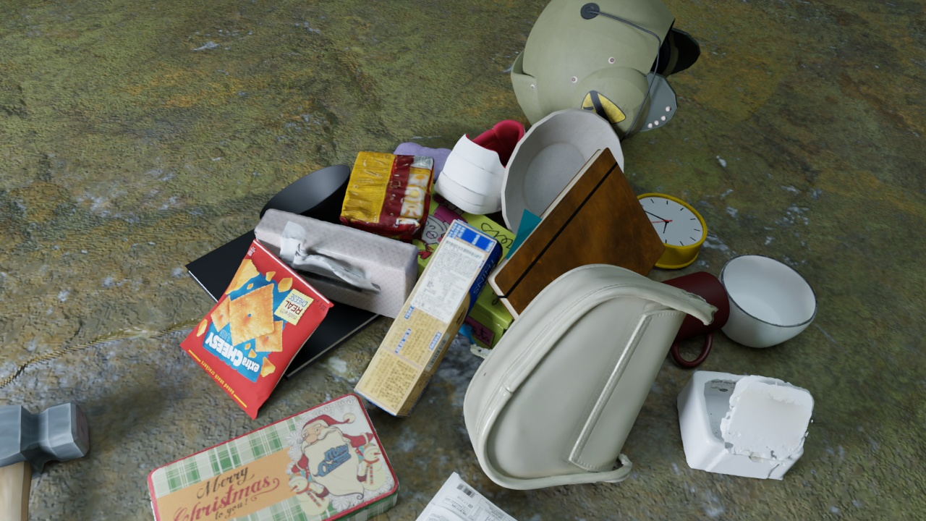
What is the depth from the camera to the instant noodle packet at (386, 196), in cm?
78.9
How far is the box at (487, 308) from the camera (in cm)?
79.9
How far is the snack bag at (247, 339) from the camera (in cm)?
70.6
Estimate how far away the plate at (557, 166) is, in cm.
83.2
